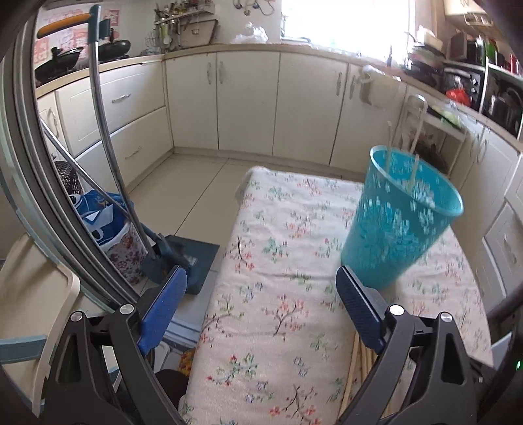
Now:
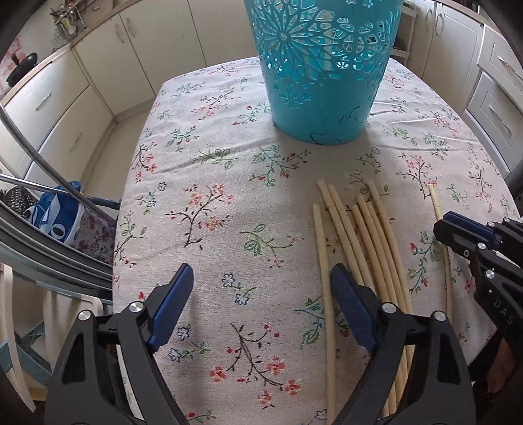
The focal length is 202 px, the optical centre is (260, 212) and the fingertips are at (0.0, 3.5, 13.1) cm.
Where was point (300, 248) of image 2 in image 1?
[340, 351]
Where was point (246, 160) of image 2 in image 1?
[320, 289]
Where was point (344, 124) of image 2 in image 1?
[385, 281]
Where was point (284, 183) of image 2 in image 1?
[340, 312]
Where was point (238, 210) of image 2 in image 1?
[311, 322]
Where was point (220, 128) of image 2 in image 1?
[305, 253]
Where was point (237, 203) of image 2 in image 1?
[310, 317]
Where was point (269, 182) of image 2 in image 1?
[331, 309]
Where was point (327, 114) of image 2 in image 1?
[379, 276]
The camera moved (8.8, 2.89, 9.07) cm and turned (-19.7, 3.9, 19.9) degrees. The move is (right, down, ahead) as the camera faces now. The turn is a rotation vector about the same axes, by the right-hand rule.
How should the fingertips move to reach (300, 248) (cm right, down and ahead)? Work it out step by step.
Same point in image 1: (340, 351)
Lens distortion: too large to triangulate
Depth by eye ≈ 13.0 cm
Right of the camera ≈ 2.7 cm
Down from the camera ≈ 2.4 cm
Offset = (right, down, depth) - fingertips = (2.7, 2.4, 13.0) - (0.0, 3.5, 13.1) = (2.7, -1.1, -0.1) cm
If I closed now, would that point be between the fingertips? maybe
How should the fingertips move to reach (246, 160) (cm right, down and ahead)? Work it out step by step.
Same point in image 1: (320, 289)
Lens distortion: too large to triangulate
Depth by eye ≈ 17.1 cm
Right of the camera = (x - centre x) · depth / focal length = (246 - 260) · 17.1 / 202 = -1.2 cm
Down from the camera = (y - centre y) · depth / focal length = (160 - 212) · 17.1 / 202 = -4.4 cm
Offset = (right, down, depth) - fingertips = (-1.2, -4.4, 17.1) - (0.0, 3.5, 13.1) = (-1.2, -7.9, 4.0) cm
If I closed now, would that point be between the fingertips? no
